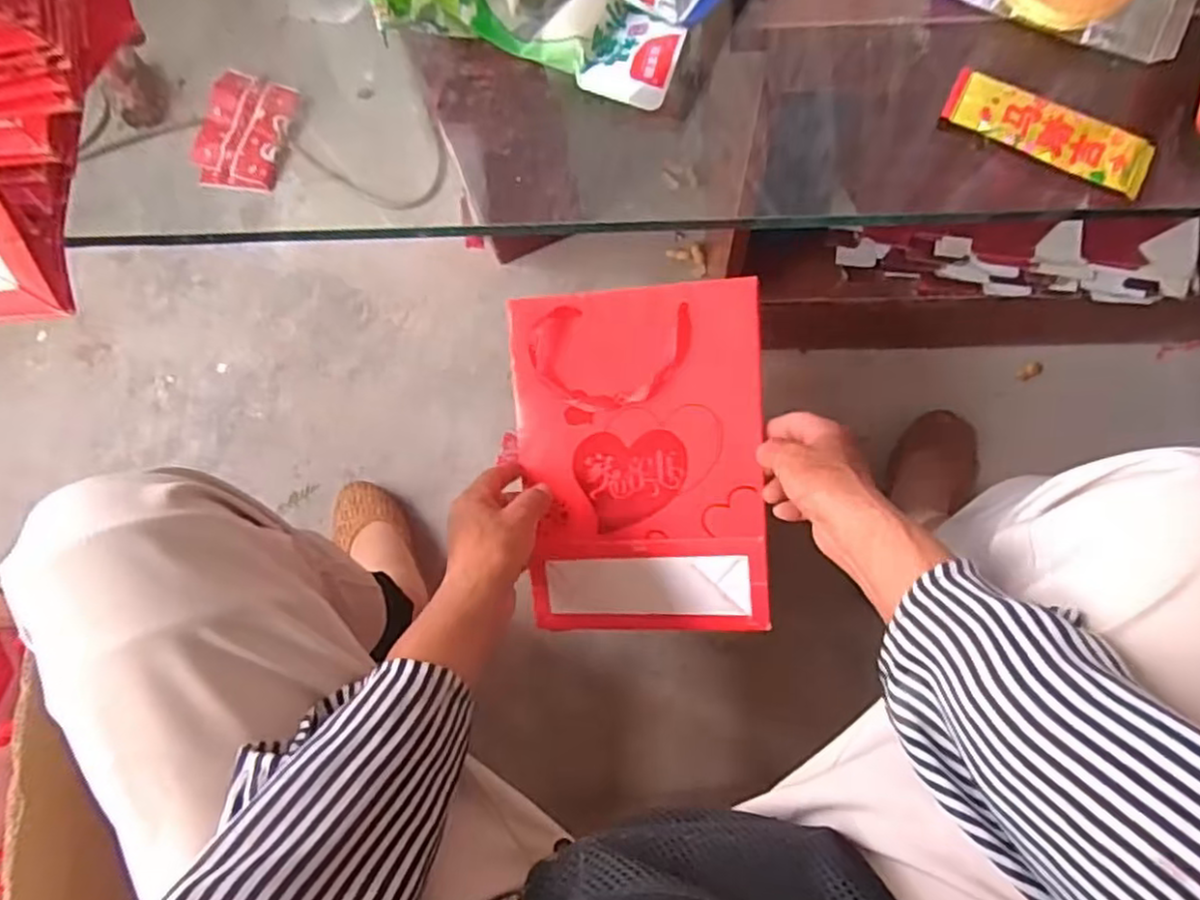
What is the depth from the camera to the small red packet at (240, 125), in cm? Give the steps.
Edge pixels: (264, 78), (226, 189)
Actual size across the line of sight ≈ 15.5 cm
Size in pixels = √((264 − 226)² + (189 − 78)²) = 117 px
Focal length ≈ 690 px
Depth = focal length × actual size / size in pixels = 690 × 15.5 / 117 = 91.4 cm
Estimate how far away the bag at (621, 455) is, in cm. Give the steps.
Edge pixels: (637, 287), (639, 631)
Actual size across the line of sight ≈ 26.4 cm
Size in pixels = √((639 − 637)² + (631 − 287)²) = 344 px
Depth = focal length × actual size / size in pixels = 690 × 26.4 / 344 = 53.0 cm
